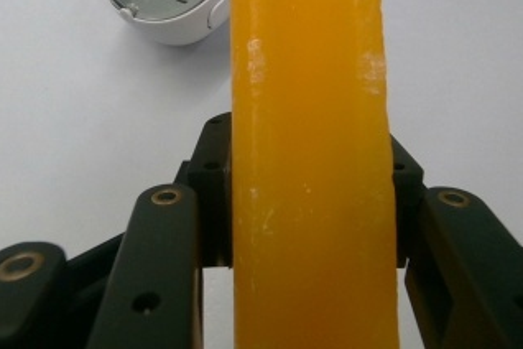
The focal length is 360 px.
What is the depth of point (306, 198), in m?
0.073
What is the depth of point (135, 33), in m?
0.267
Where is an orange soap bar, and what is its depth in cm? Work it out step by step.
Location: (313, 190)
Edge pixels: (232, 152), (389, 150)
Apparent size = √((389 − 232)² + (152 − 150)²) = 157 px
Physical size ≈ 3.4 cm
Depth = focal length × physical size / apparent size = 360 × 3.4 / 157 = 7.8 cm
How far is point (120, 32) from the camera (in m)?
0.268
